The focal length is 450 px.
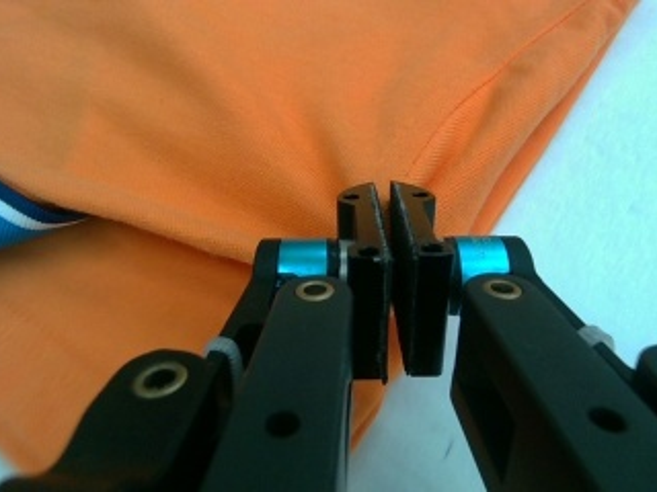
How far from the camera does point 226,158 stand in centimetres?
15.6

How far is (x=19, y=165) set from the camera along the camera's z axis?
6.33 inches

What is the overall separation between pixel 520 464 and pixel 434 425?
58 millimetres

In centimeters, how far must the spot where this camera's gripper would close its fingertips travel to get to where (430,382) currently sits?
3.3

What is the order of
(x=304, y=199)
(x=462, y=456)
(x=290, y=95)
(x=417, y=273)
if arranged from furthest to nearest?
(x=290, y=95) > (x=304, y=199) > (x=462, y=456) > (x=417, y=273)

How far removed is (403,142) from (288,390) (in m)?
0.11

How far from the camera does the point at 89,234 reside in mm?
148

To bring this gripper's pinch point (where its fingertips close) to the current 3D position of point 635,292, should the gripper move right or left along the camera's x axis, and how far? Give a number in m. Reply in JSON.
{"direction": "right", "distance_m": 0.078}

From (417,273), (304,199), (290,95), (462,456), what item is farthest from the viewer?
(290,95)

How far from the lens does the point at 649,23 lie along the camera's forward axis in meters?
0.19

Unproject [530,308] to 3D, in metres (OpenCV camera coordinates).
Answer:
(0.033, 0.010, 0.070)

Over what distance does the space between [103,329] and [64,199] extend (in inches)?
1.77

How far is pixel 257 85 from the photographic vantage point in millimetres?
176

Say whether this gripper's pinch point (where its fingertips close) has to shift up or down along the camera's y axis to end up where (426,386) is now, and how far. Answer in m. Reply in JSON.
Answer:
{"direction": "down", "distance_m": 0.030}

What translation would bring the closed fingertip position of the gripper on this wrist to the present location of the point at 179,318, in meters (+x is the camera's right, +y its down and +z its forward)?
(-0.055, 0.012, 0.016)

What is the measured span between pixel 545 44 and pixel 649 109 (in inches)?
1.86

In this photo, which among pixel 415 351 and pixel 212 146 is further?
pixel 212 146

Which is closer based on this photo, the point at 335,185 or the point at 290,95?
the point at 335,185

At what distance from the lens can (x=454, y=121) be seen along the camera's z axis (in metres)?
0.15

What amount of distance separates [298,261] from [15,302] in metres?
0.10

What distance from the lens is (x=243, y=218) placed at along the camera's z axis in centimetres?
14.6

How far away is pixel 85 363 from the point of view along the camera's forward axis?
122 millimetres

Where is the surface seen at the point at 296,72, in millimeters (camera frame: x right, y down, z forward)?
(-13, -70, 180)

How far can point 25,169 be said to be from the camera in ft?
0.52

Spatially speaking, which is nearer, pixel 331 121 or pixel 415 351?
pixel 415 351

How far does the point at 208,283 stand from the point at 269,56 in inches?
4.14

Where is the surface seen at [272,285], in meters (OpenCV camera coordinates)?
(-0.011, 0.008, 0.088)
